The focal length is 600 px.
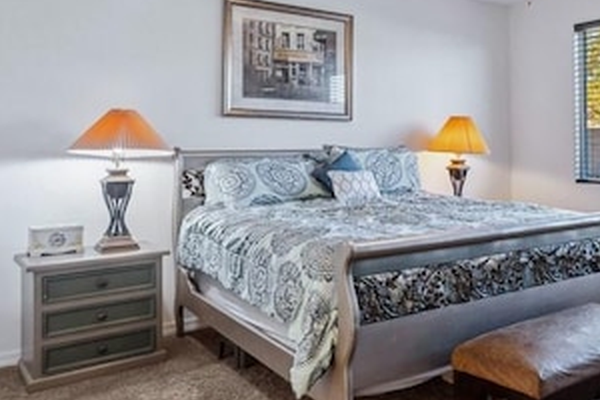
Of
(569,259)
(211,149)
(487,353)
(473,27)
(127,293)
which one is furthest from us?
(473,27)

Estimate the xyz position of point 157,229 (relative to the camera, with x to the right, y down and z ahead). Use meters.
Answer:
(-0.89, 0.17, 4.29)

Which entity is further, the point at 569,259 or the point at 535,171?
the point at 535,171

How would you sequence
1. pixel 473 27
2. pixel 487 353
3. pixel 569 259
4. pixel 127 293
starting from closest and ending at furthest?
pixel 487 353
pixel 569 259
pixel 127 293
pixel 473 27

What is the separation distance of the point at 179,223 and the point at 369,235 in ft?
5.99

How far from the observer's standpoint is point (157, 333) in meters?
3.77

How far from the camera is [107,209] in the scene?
411 cm

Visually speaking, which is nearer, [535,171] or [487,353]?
[487,353]

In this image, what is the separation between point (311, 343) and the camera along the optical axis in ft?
7.71

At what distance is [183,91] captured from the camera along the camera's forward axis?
431cm

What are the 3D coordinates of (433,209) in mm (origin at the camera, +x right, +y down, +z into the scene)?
(827, 56, 3658)

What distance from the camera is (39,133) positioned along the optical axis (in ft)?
12.9

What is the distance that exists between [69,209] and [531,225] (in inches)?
109

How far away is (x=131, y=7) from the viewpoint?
412cm

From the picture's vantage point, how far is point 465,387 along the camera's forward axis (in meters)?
2.31

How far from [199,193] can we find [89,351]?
1.12 meters

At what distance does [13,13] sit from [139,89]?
79 centimetres

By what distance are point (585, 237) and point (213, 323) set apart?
2102mm

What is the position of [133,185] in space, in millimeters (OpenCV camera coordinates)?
(-968, -110, 3974)

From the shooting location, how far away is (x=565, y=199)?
5.20 meters

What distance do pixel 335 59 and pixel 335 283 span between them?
286 centimetres

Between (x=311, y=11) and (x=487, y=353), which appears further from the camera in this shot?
(x=311, y=11)

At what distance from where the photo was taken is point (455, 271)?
2520 millimetres
